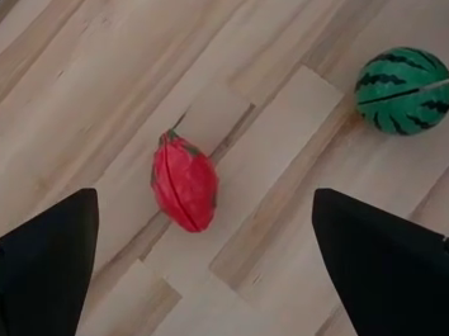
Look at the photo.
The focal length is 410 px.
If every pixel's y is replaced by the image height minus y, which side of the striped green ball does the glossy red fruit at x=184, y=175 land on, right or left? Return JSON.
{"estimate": "left"}
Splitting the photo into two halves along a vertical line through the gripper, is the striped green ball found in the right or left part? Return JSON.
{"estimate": "right"}
